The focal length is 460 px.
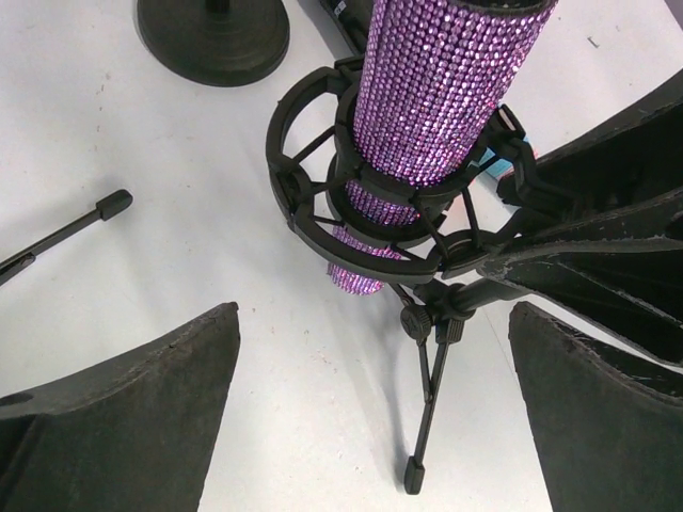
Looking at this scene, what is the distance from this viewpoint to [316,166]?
348mm

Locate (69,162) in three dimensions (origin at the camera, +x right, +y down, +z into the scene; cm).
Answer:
(-17.4, -6.0, 30.8)

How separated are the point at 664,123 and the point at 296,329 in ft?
0.775

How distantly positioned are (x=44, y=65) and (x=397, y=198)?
0.301 meters

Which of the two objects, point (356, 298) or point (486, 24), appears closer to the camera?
point (486, 24)

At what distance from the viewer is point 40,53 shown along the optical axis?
324 mm

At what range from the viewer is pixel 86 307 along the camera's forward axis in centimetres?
28.7

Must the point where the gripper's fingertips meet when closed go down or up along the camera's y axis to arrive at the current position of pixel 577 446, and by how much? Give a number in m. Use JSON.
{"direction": "down", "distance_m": 0.022}

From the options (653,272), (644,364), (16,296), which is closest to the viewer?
(644,364)

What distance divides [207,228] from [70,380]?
0.233 meters

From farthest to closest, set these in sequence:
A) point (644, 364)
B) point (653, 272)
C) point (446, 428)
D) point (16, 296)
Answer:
point (446, 428)
point (16, 296)
point (653, 272)
point (644, 364)

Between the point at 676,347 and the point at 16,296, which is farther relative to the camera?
the point at 16,296

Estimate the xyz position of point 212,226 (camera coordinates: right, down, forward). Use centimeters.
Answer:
(-8.6, -2.0, 31.8)

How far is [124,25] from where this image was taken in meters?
0.345

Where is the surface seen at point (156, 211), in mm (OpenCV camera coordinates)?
(-121, -29, 312)

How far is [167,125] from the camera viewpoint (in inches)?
13.04

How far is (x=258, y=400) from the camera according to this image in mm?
294

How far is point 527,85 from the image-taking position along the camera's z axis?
0.427 meters

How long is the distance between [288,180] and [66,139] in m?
0.226

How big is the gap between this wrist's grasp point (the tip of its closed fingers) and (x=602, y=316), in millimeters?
86

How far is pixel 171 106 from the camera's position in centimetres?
33.6

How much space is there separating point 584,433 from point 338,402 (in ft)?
0.746

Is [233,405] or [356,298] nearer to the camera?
[233,405]

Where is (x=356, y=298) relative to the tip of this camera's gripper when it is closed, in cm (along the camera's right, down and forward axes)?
(0.1, 1.1, 17.9)

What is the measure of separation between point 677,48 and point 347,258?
582mm

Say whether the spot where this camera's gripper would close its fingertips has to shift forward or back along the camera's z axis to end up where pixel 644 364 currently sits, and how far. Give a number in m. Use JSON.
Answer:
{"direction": "back", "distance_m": 0.061}

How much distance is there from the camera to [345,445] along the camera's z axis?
29.8cm
